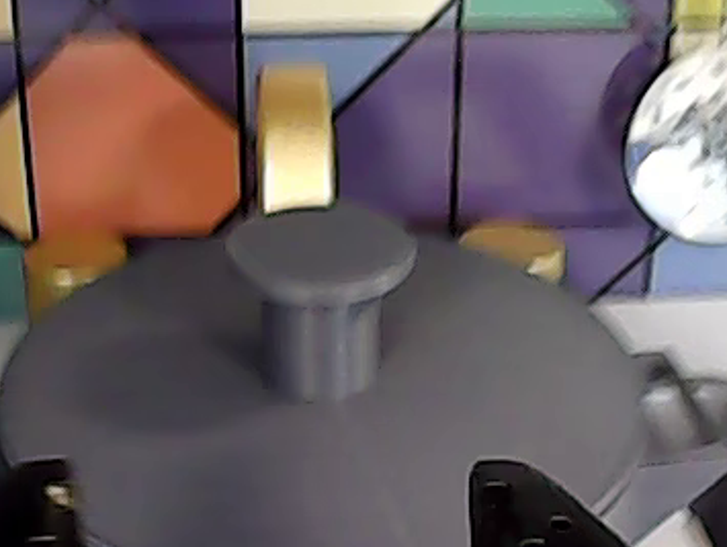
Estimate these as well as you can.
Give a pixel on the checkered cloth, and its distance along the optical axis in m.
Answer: The camera can't see the checkered cloth from here.
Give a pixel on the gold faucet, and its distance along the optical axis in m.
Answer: (295, 138), 0.28 m
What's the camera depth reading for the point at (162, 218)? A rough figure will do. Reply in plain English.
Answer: From the viewpoint of this photo, the point at (162, 218) is 0.36 m away.
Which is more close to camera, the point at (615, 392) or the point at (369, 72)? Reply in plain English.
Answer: The point at (615, 392) and the point at (369, 72) differ in depth, and the closer of them is the point at (615, 392).
